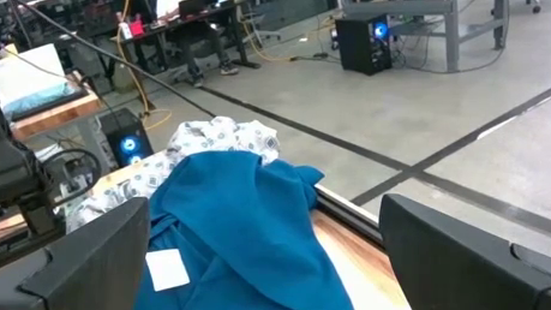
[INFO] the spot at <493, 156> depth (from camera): 2.126 m
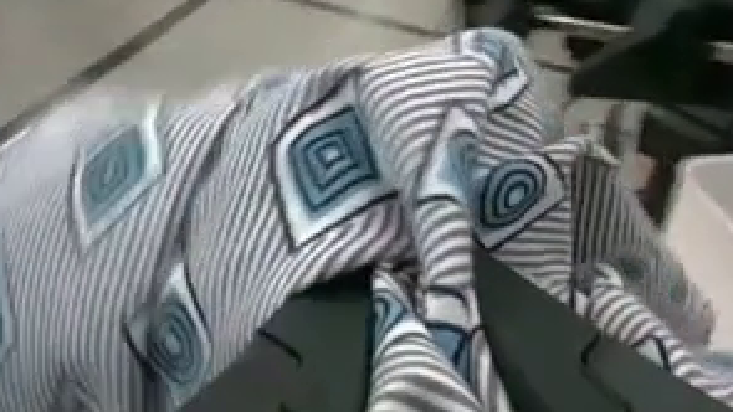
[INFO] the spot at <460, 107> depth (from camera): 0.097 m
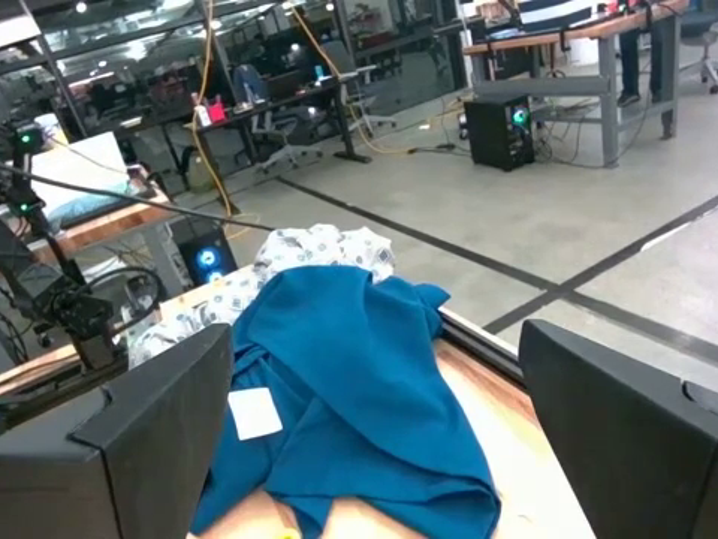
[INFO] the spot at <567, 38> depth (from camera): 2.867 m
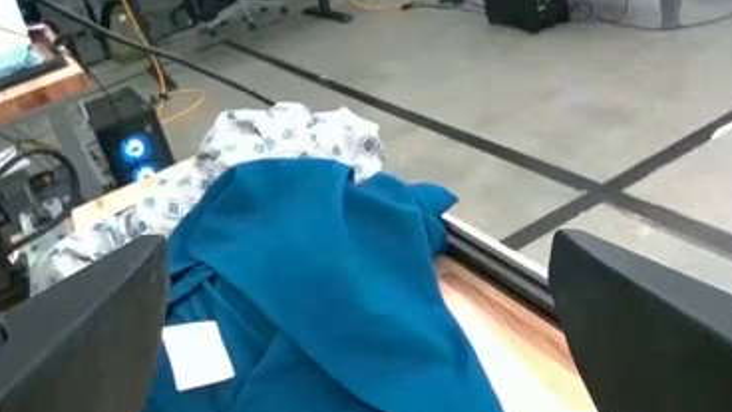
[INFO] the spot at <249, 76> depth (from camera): 4.077 m
